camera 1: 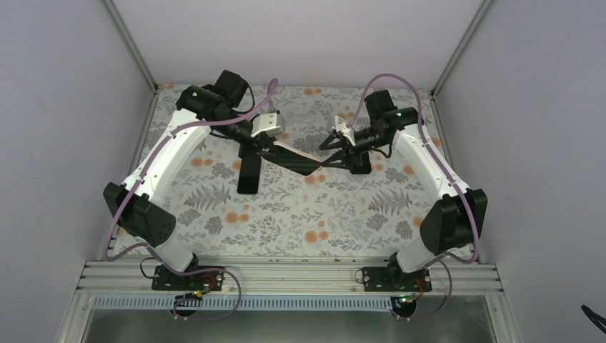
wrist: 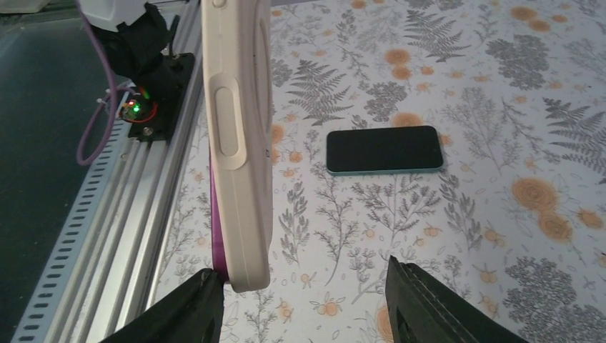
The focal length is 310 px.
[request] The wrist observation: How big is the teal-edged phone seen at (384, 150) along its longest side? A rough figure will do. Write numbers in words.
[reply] fifteen centimetres
